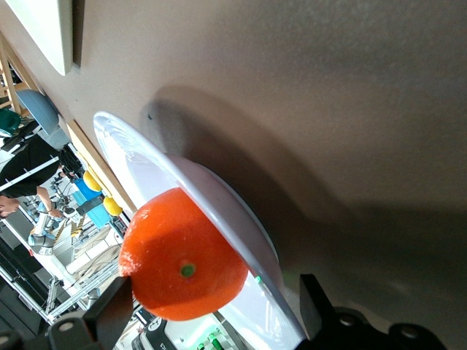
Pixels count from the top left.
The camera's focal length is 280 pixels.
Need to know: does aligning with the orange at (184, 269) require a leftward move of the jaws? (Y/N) Y
